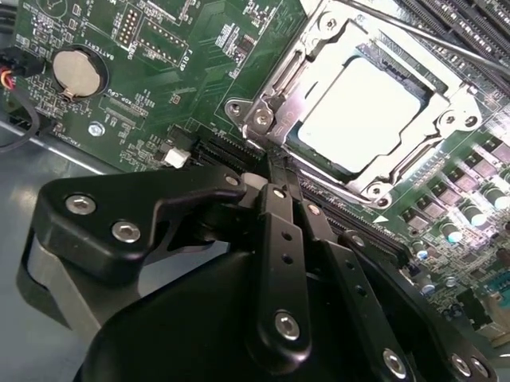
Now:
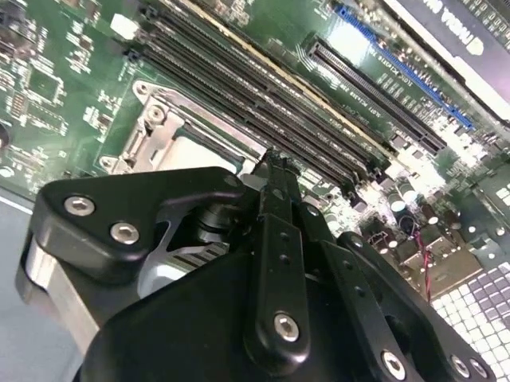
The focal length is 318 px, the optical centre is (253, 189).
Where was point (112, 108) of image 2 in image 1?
[260, 24]
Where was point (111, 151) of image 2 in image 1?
[244, 91]
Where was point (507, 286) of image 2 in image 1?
out of view
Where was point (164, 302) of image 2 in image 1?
on the gripper
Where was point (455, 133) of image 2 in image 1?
out of view
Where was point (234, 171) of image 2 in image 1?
[418, 110]
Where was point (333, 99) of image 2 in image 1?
out of view
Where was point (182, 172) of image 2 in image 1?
on the gripper
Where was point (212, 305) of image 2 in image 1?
on the gripper
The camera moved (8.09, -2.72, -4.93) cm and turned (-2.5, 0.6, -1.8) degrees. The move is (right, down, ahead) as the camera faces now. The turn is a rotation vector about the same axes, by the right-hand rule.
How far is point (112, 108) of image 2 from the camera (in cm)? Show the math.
In image 1: (260, 24)
Lens distortion: small
Without the rotation = (260, 24) rotated by (2.5, -0.6, 1.8) degrees = (262, 6)
Disparity in x = 262 − 112 = 150 px
Pixels from centre = 262 − 253 = 9 px
Depth = (focal length × move right − pixels from centre × move ahead) ÷ disparity = (318 × 8.09 − 9 × (-4.93)) ÷ 150 = (2572.62 − (-44.37)) ÷ 150 = 2616.99 ÷ 150 = 17.4 cm
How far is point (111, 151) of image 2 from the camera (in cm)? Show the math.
In image 1: (244, 91)
Lens distortion: small
Without the rotation = (244, 91) rotated by (2.5, -0.6, 1.8) degrees = (244, 75)
Disparity in x = 244 − 111 = 133 px
Pixels from centre = 244 − 253 = -9 px
Depth = (focal length × move right − pixels from centre × move ahead) ÷ disparity = (318 × 8.09 − (-9) × (-4.93)) ÷ 133 = (2572.62 − 44.37) ÷ 133 = 2528.25 ÷ 133 = 19.0 cm
